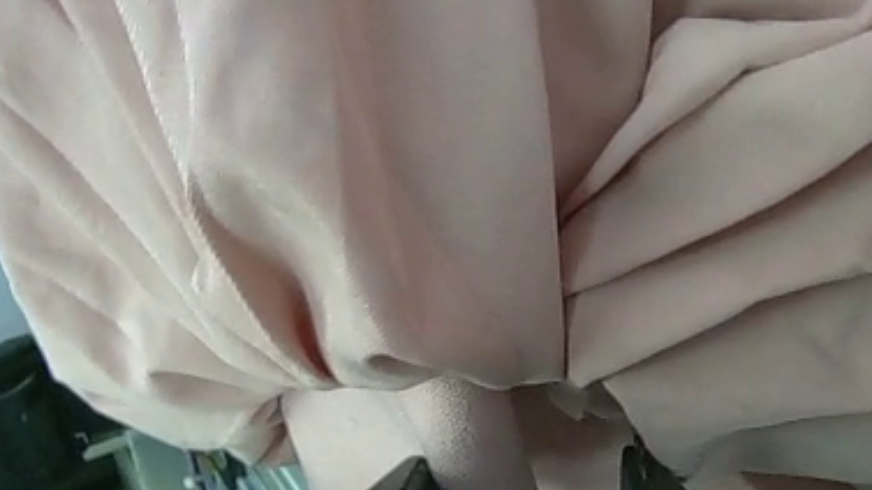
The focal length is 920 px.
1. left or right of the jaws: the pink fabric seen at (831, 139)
I'd say right.
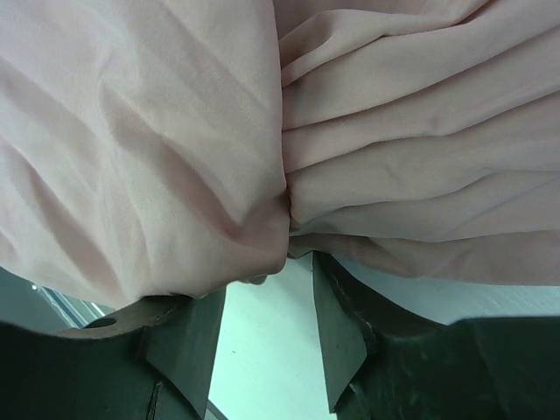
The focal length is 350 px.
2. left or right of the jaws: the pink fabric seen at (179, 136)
I'd say left.
